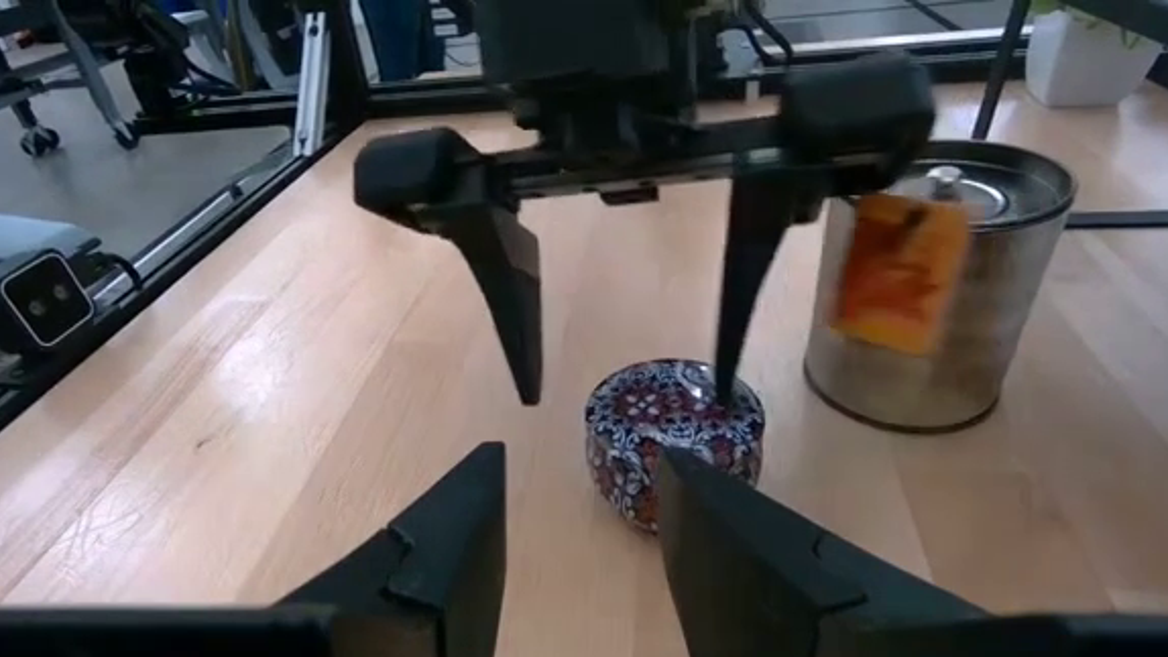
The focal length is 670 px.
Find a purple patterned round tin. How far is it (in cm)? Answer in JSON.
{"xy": [654, 407], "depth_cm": 23.1}
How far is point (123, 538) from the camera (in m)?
0.266
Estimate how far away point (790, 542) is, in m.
0.073
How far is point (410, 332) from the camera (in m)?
0.367
